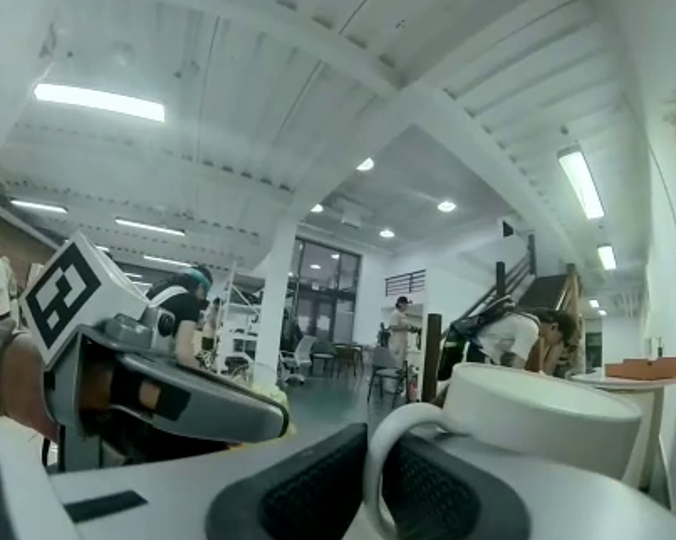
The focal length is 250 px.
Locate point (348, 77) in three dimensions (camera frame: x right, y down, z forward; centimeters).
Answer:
(2.9, -144.1, 168.0)

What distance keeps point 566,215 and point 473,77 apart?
96.27 inches

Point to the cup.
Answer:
[547,420]

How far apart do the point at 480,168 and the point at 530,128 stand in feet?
1.885

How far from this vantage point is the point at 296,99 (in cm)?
194.0

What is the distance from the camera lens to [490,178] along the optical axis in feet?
6.877

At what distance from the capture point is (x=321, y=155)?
2572mm

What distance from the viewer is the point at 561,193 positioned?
7.294ft

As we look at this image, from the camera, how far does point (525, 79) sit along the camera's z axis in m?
1.265

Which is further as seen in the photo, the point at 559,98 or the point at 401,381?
the point at 401,381

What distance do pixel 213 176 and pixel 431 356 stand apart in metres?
3.671

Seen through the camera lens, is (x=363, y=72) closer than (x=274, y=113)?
Yes

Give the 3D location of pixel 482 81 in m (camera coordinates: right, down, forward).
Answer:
(0.971, -1.400, 1.423)

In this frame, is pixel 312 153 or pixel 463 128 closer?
pixel 463 128

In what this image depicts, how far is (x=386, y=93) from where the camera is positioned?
151.9 cm

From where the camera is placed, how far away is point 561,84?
1168 millimetres

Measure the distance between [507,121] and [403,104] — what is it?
3.146 feet

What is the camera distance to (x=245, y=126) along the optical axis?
228.0 centimetres
